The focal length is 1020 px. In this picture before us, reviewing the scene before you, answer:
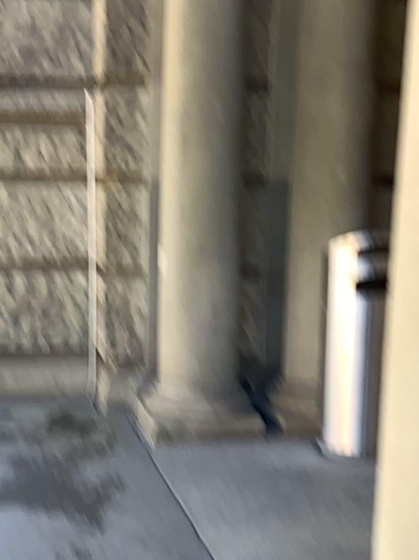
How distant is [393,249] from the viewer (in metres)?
2.25

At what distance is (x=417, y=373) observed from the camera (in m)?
2.21

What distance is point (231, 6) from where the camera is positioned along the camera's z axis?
499 cm

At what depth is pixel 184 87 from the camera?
498cm

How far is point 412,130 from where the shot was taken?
87.8 inches

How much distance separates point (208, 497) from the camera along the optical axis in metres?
4.29
